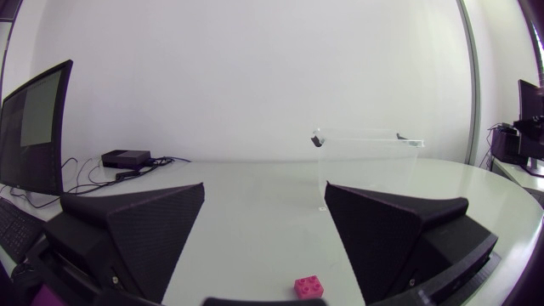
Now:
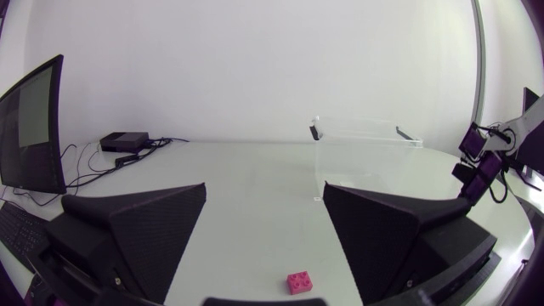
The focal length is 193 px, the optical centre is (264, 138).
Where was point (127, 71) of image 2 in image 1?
[132, 90]
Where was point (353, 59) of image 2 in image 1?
[350, 76]
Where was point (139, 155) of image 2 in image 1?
[140, 171]
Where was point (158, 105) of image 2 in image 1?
[161, 125]
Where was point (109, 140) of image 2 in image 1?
[110, 156]
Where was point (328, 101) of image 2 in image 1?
[328, 118]
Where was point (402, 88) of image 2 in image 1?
[400, 101]
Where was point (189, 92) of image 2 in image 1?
[191, 112]
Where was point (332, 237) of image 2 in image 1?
[341, 243]
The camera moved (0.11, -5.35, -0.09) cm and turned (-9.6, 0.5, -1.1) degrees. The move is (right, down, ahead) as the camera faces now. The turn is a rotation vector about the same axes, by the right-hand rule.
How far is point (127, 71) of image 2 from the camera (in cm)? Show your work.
Same point in image 1: (132, 90)
Lens distortion: too large to triangulate
Depth by eye ≈ 70.8 cm
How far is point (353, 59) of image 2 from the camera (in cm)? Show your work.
Same point in image 1: (350, 76)
Lens distortion: too large to triangulate
Depth by eye ≈ 69.9 cm
